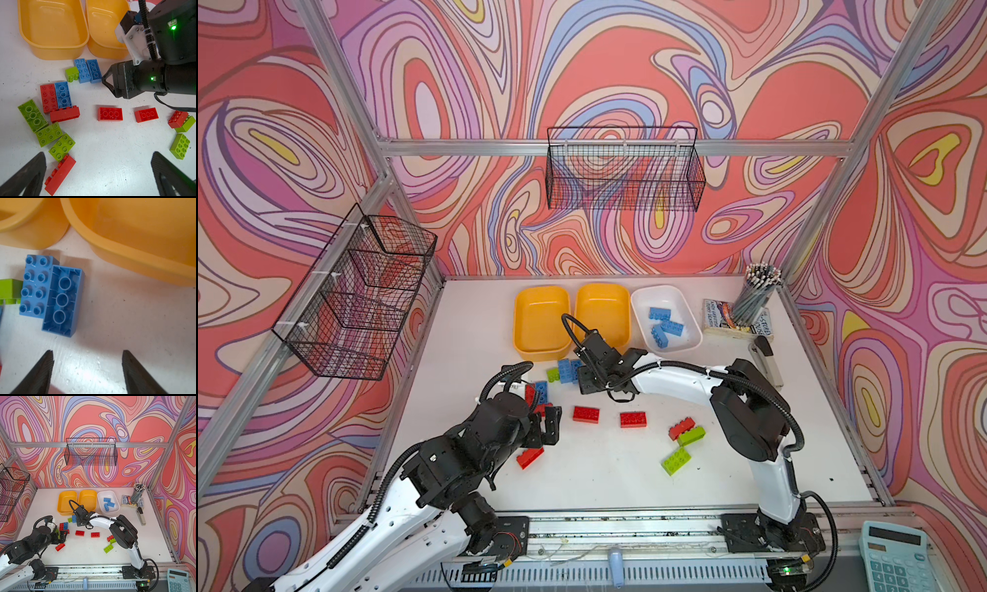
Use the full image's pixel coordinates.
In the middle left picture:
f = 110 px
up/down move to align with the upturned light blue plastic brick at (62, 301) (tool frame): 1.0 inches up
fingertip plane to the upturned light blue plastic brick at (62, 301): 1.7 inches
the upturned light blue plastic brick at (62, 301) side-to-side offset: 0.9 inches to the left
